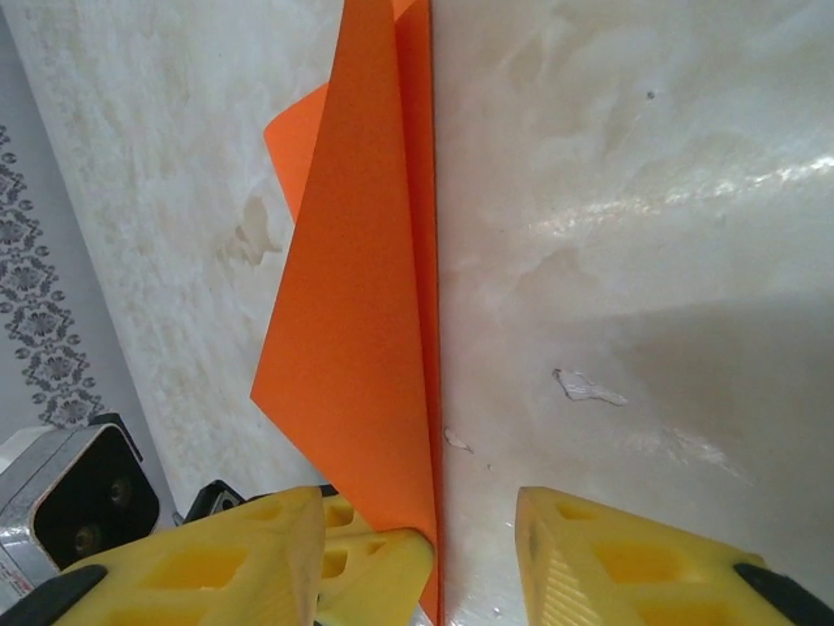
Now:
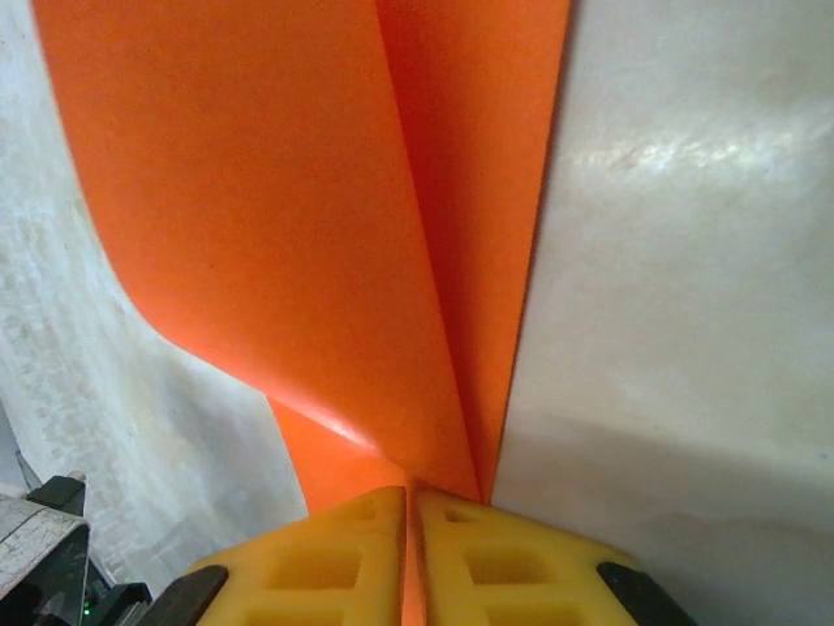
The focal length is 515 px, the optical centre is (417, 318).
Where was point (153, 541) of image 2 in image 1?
hidden
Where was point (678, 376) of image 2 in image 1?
[500, 198]
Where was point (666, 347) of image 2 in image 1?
[492, 186]
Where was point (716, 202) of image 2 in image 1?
[487, 112]
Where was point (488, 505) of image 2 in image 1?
on the gripper
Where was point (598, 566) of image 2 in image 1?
on the gripper
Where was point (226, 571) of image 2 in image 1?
on the gripper
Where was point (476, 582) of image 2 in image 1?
on the gripper
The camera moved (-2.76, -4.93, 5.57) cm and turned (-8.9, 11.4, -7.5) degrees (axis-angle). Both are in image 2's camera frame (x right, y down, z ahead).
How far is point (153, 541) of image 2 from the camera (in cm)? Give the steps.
Match in image 1: hidden, so can't triangulate
Depth by eye ≈ 25.3 cm
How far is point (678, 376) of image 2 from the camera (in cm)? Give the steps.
Match in image 1: (500, 198)
Lens distortion: small
With the camera's turn undone = (500, 198) rotated by (8.9, -11.4, 7.5) degrees = (419, 118)
Parallax in x = 419 − 678 = -259 px
Pixels from centre = 419 − 417 = 2 px
Depth = (focal length × move right − pixels from centre × move ahead) / parallax = (515 × (-2.76) − 2 × 5.57) / (-259) = (-1421.4 − 11.14) / (-259) = -1432.54 / (-259) = 5.5 cm
